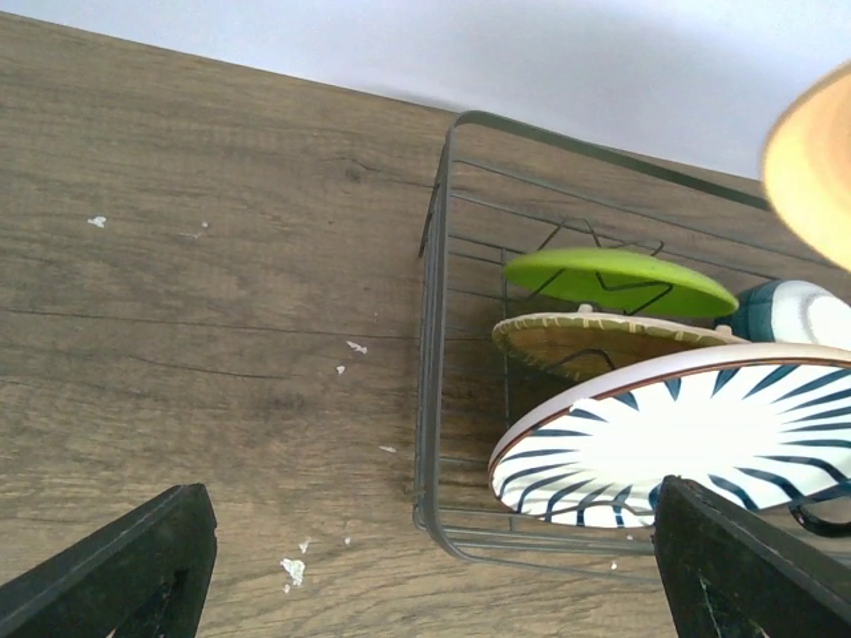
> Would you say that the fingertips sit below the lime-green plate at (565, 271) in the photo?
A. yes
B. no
A
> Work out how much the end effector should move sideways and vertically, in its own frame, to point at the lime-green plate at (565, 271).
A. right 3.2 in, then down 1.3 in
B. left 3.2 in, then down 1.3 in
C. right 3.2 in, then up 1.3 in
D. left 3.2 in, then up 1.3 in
A
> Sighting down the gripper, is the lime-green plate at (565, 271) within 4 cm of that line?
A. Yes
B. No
B
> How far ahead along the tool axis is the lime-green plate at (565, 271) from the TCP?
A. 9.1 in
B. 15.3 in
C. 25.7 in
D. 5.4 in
A
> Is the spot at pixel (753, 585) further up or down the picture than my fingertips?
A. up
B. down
B
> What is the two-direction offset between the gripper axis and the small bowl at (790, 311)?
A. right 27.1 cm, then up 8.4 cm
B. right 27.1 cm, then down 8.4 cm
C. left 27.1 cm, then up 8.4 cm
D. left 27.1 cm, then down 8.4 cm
B
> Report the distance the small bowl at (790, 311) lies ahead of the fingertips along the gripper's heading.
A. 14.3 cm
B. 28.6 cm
B
